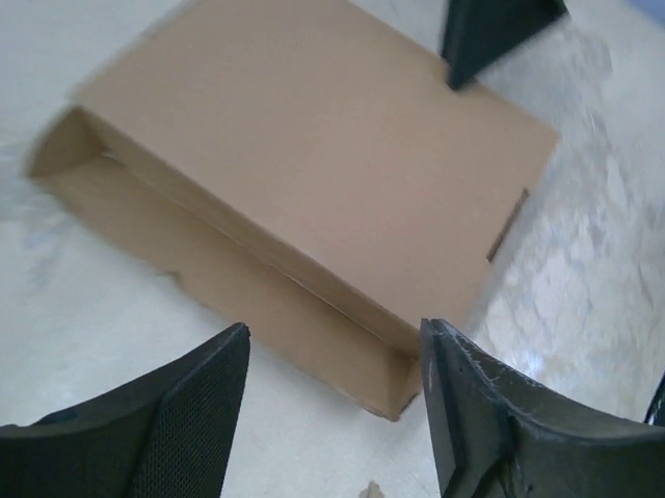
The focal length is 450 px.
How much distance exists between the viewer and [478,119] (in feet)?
0.969

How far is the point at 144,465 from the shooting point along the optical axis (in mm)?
77

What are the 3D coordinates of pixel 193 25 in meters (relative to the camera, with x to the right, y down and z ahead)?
(-0.090, -0.146, 0.297)

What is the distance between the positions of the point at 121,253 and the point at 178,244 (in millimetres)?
38

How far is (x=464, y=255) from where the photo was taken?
0.258 meters

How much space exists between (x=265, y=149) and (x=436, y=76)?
131mm

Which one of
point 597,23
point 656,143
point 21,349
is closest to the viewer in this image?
point 21,349

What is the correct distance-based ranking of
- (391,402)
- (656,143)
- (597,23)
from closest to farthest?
(391,402) → (656,143) → (597,23)

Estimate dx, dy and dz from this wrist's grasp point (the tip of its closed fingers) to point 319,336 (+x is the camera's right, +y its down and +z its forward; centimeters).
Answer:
(-1.1, 3.0, 13.5)

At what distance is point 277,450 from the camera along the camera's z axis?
0.269 meters

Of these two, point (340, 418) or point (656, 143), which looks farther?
point (656, 143)

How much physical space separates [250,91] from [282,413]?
0.200m

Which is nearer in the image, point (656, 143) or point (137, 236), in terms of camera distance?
point (137, 236)

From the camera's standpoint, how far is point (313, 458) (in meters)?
0.270

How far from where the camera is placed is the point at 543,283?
0.328 metres

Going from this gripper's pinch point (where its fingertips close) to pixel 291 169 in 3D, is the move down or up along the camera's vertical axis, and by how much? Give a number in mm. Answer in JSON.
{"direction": "up", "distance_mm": 72}

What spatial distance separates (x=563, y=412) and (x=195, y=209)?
0.260m

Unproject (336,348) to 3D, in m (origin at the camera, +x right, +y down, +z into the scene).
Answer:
(0.003, 0.062, 0.280)

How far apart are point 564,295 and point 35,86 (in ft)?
1.378

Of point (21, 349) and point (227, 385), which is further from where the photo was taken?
point (21, 349)

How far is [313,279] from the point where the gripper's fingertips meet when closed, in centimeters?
12.3

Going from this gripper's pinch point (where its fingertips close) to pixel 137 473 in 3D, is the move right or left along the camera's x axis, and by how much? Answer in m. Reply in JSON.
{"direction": "left", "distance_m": 0.035}

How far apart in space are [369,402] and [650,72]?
431 millimetres

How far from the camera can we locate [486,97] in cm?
30.5

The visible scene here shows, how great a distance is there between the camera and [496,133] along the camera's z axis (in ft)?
0.962

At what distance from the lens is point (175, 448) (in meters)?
0.090

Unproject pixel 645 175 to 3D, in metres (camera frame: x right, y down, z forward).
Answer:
(0.277, -0.065, 0.376)
